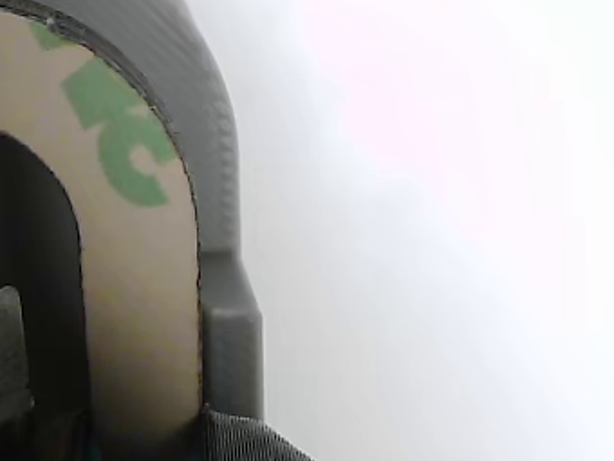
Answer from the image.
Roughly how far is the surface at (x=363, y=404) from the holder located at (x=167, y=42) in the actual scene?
About 98 mm
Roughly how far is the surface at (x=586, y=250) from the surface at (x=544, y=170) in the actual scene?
About 18 mm
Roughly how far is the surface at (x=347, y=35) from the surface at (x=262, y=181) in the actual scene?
About 29 mm
